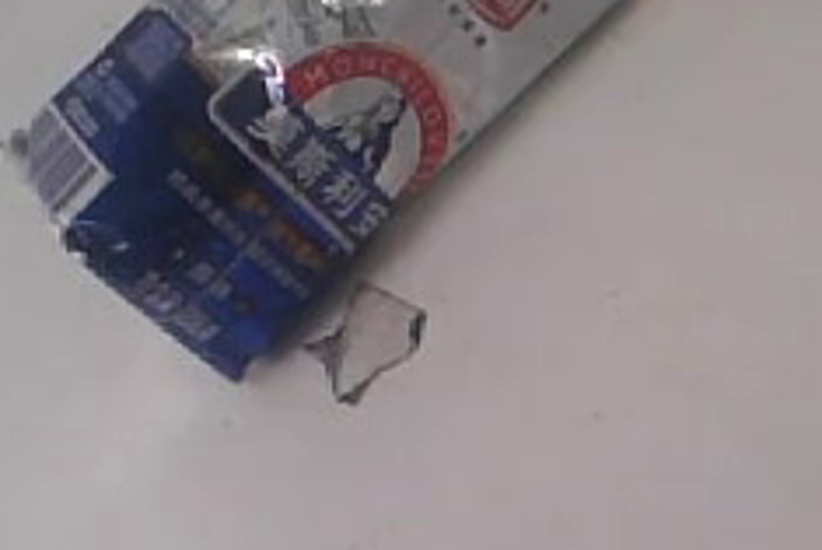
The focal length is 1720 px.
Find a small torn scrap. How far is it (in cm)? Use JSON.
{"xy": [383, 334], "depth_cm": 28.7}
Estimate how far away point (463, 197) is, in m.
0.294
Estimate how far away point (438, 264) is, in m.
0.288
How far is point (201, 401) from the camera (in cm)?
30.2
